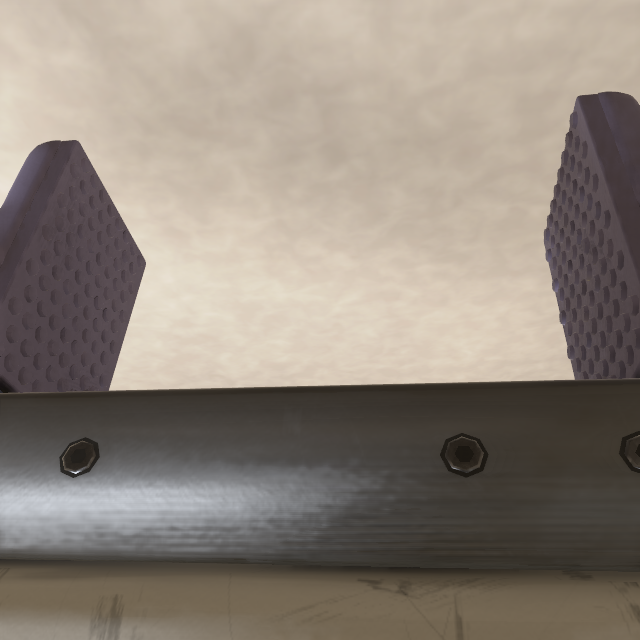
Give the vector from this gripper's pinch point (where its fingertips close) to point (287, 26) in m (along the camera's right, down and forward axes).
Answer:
(-0.036, -0.287, 0.513)

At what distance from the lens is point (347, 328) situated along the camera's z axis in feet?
4.004

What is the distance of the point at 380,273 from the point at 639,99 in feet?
1.530

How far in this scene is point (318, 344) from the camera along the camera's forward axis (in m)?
1.277

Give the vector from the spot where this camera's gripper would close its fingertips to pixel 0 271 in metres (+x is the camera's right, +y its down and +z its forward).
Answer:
(-0.055, 0.019, -0.029)

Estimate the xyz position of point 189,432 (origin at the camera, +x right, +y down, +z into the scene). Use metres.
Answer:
(-0.015, 0.013, 0.069)

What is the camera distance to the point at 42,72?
0.680 meters

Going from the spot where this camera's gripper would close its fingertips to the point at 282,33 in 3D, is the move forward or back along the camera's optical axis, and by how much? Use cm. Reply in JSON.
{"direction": "forward", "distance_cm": 52.0}

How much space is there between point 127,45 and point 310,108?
0.219m

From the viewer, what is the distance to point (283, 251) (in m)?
0.988

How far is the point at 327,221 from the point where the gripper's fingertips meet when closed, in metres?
0.806

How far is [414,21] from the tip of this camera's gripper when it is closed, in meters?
0.599

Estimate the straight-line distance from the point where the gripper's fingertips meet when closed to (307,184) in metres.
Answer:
0.743

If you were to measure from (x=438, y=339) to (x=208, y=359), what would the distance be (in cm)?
50.4

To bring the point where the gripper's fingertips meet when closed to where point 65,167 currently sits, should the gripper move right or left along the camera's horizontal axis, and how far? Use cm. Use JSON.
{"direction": "left", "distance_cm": 5.0}

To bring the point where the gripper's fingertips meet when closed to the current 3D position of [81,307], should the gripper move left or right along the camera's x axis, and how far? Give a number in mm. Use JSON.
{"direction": "left", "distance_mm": 49}

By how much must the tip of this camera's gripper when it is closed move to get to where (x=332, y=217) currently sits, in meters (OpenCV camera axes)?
(0.018, -0.130, 0.788)

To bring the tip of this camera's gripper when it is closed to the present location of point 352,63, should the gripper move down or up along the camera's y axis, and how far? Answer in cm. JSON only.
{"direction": "up", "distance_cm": 26.6}

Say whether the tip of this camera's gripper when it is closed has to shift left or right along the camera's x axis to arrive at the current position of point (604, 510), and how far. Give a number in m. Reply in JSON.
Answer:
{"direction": "right", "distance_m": 0.026}

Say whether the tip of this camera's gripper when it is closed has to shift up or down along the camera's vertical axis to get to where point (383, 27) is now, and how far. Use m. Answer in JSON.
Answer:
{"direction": "up", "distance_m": 0.289}
